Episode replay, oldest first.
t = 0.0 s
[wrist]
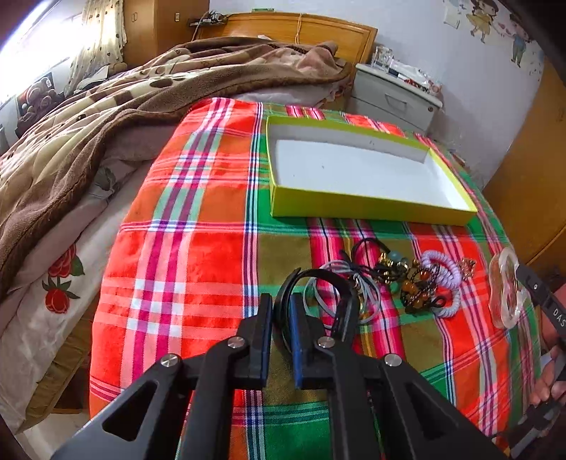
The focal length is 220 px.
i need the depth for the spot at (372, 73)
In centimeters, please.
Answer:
approximately 63.9 cm
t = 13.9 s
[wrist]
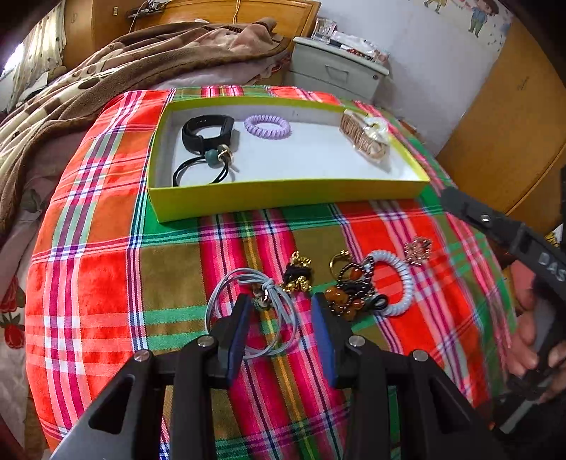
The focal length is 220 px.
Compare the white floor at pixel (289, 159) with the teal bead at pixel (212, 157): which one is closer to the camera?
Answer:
the teal bead
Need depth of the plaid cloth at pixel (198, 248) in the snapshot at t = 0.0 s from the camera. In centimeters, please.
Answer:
approximately 16.0 cm
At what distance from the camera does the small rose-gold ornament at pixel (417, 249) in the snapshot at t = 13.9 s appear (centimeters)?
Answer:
approximately 18.5 cm
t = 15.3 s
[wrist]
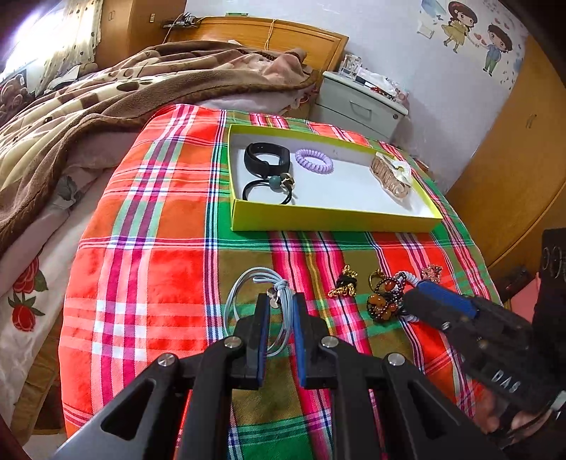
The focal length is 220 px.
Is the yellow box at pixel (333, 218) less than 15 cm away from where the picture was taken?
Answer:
no
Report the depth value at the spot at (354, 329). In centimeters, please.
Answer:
approximately 15.3 cm
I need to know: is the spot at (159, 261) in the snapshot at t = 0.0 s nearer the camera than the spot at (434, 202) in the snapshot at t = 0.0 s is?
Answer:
yes
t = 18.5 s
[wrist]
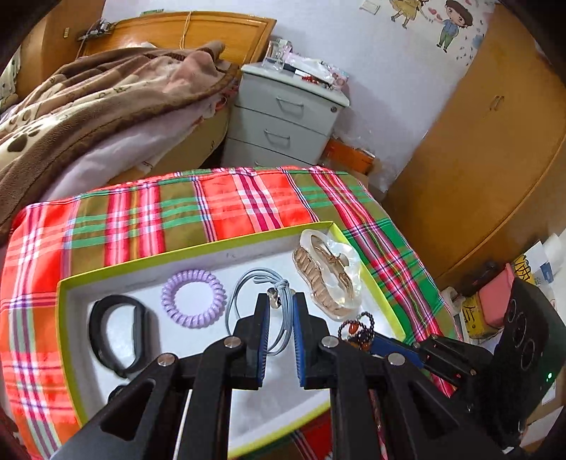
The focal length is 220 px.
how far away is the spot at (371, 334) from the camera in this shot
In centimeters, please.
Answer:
approximately 15.4 cm
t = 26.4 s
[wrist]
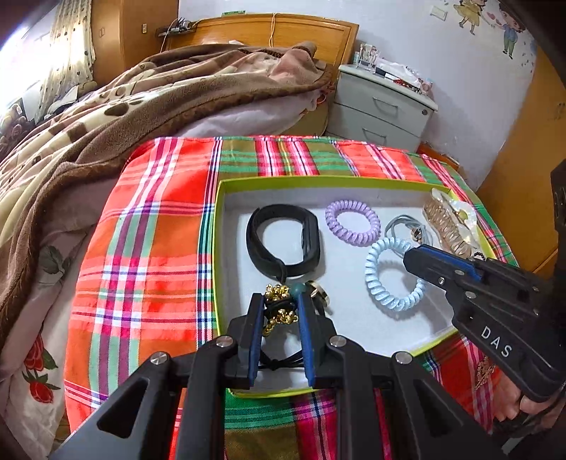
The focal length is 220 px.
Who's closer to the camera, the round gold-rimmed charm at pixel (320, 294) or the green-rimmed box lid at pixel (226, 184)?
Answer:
the round gold-rimmed charm
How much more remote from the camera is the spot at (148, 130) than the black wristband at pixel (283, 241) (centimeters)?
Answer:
approximately 12.6 cm
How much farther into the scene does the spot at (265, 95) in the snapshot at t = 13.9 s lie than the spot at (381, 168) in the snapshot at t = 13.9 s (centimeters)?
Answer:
approximately 4.1 cm
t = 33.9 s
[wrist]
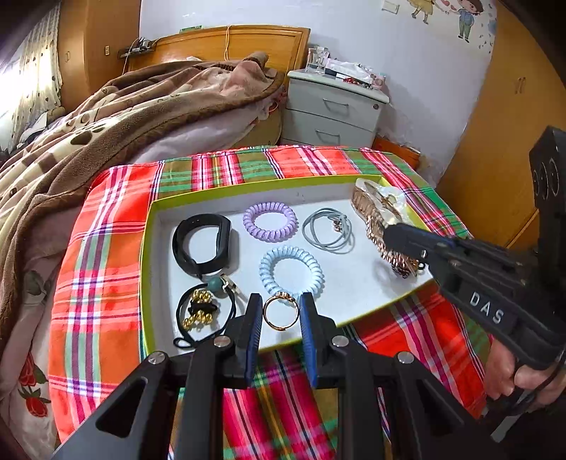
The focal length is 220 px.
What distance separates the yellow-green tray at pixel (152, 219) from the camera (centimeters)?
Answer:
approximately 17.8 cm
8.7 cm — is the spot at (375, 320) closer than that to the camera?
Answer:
no
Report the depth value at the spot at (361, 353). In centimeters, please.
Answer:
approximately 6.8 cm
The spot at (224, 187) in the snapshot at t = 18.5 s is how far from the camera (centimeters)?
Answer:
approximately 25.5 cm
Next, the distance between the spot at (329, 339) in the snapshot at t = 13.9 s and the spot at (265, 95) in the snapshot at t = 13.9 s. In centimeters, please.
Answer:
approximately 34.1 cm
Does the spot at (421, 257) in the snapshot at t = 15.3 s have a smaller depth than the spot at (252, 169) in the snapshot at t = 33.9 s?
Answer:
yes
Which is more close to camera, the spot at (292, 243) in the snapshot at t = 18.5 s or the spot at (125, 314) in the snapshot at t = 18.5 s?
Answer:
the spot at (125, 314) in the snapshot at t = 18.5 s
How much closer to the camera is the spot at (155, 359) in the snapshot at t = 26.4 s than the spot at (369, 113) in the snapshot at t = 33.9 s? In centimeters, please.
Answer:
62.3 cm
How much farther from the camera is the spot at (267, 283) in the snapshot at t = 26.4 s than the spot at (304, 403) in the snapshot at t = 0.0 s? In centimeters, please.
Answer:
4.1 cm
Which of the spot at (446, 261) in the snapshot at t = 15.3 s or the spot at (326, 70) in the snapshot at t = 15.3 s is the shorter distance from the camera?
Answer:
the spot at (446, 261) in the snapshot at t = 15.3 s
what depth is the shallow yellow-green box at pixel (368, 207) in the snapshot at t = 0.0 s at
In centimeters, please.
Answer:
approximately 18.5 cm
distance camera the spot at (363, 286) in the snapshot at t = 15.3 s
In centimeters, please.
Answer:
approximately 18.2 cm
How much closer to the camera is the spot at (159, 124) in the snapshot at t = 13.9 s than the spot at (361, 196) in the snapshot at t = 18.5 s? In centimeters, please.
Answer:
20.3 cm
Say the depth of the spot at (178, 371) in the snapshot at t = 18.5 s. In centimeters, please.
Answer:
approximately 6.2 cm
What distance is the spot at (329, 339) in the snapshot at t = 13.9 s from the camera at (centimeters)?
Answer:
approximately 7.9 cm
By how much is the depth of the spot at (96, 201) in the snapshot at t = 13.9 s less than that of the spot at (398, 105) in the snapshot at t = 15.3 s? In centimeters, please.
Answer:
55.6 cm
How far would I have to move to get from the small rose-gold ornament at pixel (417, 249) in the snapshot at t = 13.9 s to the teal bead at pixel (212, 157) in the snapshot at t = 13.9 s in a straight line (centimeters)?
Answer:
approximately 21.3 cm
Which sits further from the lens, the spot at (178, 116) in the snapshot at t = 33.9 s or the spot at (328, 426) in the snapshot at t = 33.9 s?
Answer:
the spot at (178, 116) in the snapshot at t = 33.9 s
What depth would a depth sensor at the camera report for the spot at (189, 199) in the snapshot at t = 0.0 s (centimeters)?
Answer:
approximately 18.9 cm
